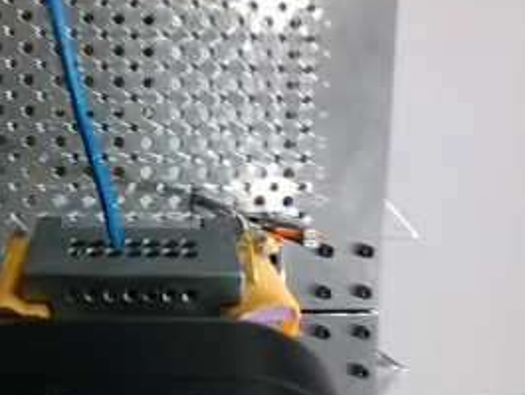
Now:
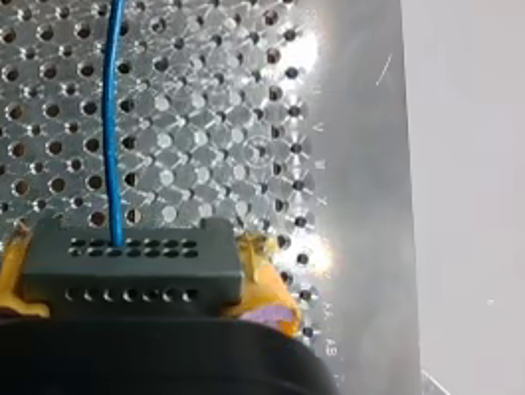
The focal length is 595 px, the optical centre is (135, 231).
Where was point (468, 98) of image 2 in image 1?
[449, 3]
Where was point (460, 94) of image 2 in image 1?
out of view
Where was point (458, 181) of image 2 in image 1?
[432, 70]
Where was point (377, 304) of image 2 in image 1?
[358, 161]
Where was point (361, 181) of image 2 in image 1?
[358, 61]
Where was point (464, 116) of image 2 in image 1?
[444, 17]
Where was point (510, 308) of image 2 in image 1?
[458, 175]
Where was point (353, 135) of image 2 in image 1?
[357, 22]
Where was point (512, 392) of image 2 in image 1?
[450, 241]
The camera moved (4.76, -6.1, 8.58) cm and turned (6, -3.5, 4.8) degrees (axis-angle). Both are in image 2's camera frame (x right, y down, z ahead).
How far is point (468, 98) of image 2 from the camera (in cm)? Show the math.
Same point in image 1: (449, 3)
Lens distortion: small
Corrected for the turn = (449, 3) rotated by (-6, 3.5, -4.8) degrees = (467, 39)
Shift in y = 39 − 98 = -59 px
Pixels from centre = 39 − 231 = -192 px
Depth = (focal length × move down − pixels from centre × move ahead) / shift = (595 × (-6.1) − (-192) × 8.58) / (-59) = (-3629.5 − (-1647.36)) / (-59) = -1982.14 / (-59) = 33.6 cm
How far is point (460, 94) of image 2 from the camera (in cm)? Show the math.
Same point in image 1: out of view, so can't triangulate
Depth by eye ≈ 34.5 cm
